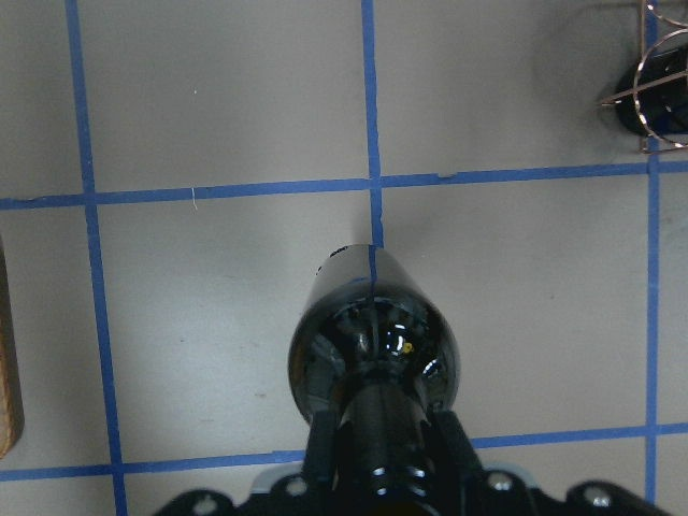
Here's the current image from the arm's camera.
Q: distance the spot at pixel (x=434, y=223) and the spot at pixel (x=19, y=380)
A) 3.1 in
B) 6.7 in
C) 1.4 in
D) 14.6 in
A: D
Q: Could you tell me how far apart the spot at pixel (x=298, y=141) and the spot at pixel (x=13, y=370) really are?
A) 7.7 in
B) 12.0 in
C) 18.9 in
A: B
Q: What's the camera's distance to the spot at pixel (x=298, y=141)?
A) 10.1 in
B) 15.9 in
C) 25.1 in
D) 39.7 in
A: B
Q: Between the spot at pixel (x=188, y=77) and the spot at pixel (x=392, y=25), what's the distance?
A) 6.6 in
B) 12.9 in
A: A
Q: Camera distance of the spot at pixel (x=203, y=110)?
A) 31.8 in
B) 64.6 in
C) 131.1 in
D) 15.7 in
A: D
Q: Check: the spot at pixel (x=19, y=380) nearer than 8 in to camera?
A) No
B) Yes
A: A
